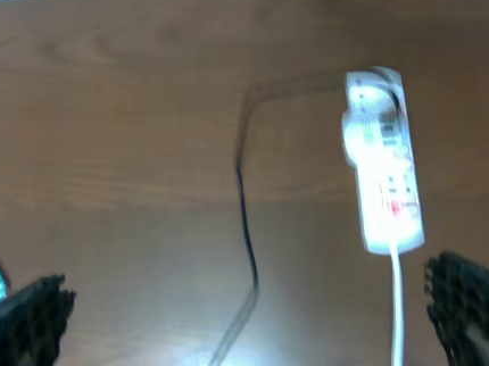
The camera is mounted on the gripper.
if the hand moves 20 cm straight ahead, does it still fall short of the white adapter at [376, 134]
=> Yes.
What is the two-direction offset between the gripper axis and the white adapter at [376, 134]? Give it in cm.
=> Aligning the claw with the white adapter at [376, 134] in the gripper's own frame takes 15.7 cm to the right and 7.3 cm down.
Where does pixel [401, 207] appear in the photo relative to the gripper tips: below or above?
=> In the photo, pixel [401, 207] is above the gripper tips.
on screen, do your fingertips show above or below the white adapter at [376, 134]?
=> The fingertips appear below the white adapter at [376, 134] in the photo.
